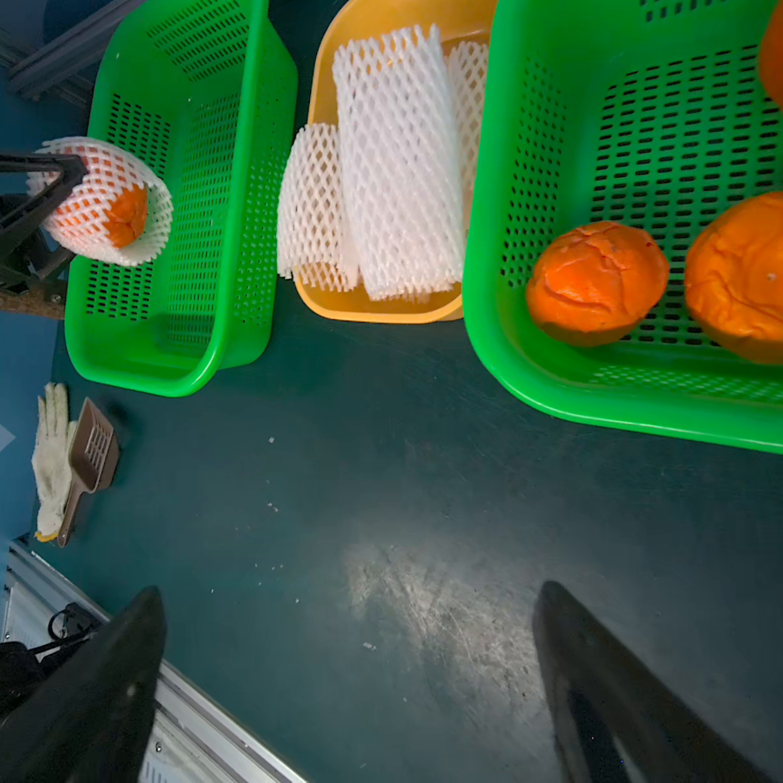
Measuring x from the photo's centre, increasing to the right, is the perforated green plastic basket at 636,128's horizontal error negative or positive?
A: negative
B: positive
B
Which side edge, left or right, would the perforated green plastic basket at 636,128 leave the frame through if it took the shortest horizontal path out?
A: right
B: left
A
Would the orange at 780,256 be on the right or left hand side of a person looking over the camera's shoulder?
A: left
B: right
B
